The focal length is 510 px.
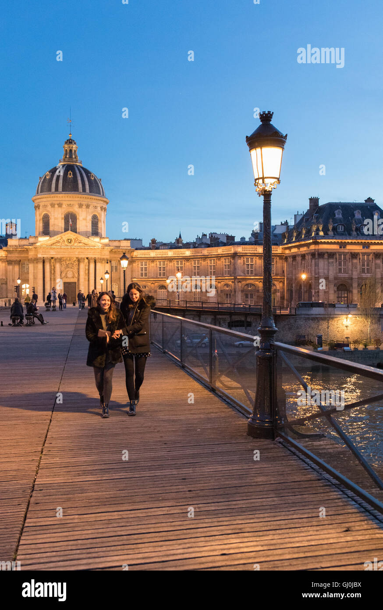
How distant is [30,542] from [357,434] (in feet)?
72.2

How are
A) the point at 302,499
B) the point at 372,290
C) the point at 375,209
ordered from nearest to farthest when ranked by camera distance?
the point at 302,499 < the point at 372,290 < the point at 375,209

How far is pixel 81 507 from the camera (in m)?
4.41

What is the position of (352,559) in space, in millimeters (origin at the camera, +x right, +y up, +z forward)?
(1122, -1769, 3584)

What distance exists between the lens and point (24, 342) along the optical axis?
18766 millimetres

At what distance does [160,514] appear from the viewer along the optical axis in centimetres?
425

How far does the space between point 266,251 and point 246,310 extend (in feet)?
153

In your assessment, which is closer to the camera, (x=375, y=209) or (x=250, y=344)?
(x=250, y=344)

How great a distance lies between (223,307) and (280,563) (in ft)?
171

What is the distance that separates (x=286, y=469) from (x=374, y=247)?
7199 cm

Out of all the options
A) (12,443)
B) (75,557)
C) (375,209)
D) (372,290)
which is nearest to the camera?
(75,557)

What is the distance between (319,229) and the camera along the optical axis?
71.8 metres

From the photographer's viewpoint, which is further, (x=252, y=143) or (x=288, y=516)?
(x=252, y=143)

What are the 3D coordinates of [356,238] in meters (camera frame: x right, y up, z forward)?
(23.03, 9.23, 72.00)

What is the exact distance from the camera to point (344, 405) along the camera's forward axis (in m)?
4.75

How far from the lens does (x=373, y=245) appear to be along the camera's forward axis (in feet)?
237

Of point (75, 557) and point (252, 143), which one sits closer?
point (75, 557)

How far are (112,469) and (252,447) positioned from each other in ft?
5.55

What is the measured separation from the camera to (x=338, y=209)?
74.2m

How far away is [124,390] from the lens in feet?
31.6

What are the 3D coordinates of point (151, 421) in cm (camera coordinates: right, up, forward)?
(-56, -164, 728)

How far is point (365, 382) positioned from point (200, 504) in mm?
2785

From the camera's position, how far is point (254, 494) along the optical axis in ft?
15.2
